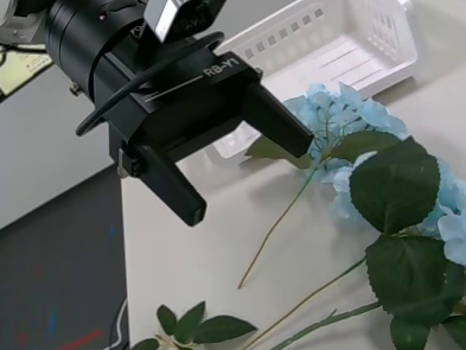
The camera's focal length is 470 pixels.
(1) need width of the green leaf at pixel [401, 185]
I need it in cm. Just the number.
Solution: 8.9
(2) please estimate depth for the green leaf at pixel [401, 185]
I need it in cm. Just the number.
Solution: 45.8
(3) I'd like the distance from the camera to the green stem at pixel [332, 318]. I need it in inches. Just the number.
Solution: 18.2
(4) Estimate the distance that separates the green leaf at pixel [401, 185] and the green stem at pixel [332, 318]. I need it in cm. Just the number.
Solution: 14.8
